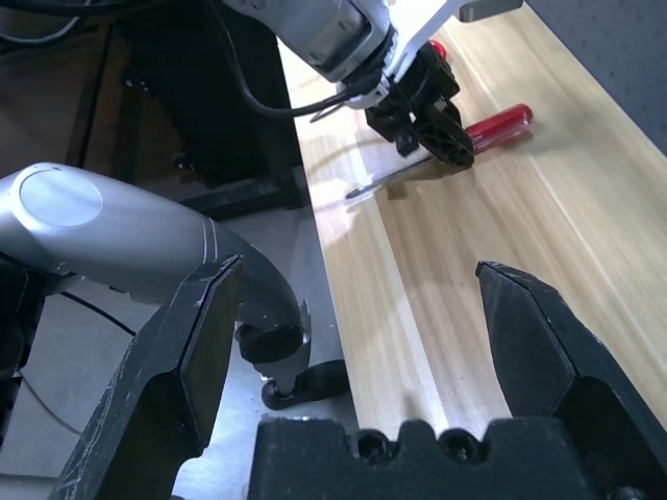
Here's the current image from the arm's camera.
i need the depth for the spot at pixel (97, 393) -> The camera is 988 mm from the spot at pixel (97, 393).
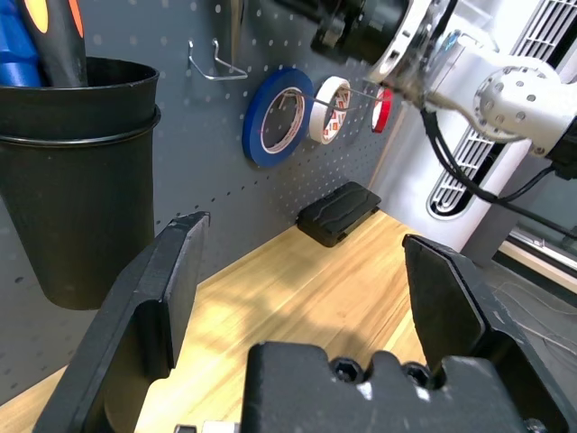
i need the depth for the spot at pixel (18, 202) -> The camera is 170 mm from the spot at pixel (18, 202).
